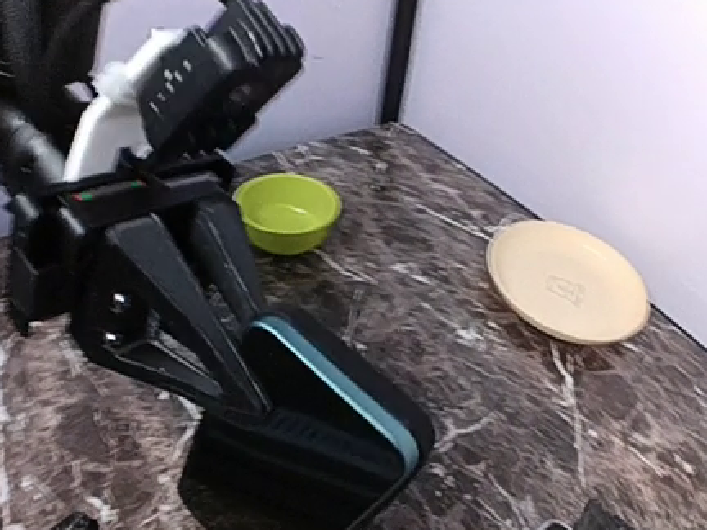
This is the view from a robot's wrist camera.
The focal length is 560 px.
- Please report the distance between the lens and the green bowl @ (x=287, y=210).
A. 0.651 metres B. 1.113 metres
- A
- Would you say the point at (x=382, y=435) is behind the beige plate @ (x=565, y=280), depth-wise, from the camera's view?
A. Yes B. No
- B
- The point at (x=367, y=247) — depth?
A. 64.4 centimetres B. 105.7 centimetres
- A
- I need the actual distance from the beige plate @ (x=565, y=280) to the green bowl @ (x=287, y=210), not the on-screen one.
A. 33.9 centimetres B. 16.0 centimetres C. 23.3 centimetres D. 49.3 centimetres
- A
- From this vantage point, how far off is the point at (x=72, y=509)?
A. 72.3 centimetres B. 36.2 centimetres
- B
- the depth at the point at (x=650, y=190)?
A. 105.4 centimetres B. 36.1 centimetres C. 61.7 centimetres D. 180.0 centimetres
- C
